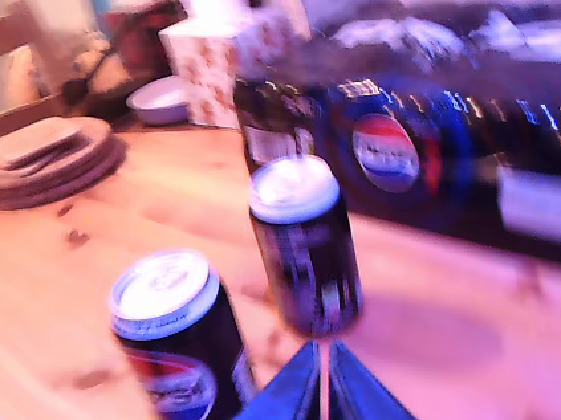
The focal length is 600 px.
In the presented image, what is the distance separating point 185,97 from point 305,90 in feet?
1.298

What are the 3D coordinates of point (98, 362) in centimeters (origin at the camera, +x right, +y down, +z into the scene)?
(-13.6, 11.5, 45.6)

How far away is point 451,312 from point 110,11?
0.750m

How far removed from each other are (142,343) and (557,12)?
460mm

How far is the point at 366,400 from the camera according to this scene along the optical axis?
98mm

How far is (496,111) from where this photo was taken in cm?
40.7

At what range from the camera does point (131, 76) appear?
3.116ft

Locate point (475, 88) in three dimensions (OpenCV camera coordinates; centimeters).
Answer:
(14.3, -9.0, 43.8)

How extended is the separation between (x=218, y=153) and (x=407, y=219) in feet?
1.010

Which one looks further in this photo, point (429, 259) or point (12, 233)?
point (12, 233)

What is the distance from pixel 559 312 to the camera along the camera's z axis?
0.396 metres

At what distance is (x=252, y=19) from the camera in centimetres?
73.2

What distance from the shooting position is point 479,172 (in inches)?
16.84

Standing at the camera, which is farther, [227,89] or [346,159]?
[227,89]

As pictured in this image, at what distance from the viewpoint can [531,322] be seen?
393mm

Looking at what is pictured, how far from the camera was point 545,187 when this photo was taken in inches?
15.58

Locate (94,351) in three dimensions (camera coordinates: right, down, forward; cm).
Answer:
(-14.2, 10.9, 46.8)

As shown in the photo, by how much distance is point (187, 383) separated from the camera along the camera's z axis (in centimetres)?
32.2

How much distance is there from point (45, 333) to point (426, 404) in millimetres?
316

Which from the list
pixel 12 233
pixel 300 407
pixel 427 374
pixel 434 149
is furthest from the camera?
pixel 12 233

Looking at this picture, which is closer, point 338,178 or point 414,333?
point 414,333

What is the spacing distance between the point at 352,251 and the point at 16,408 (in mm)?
262

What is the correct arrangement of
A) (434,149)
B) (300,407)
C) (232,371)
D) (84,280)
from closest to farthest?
(300,407) → (232,371) → (434,149) → (84,280)
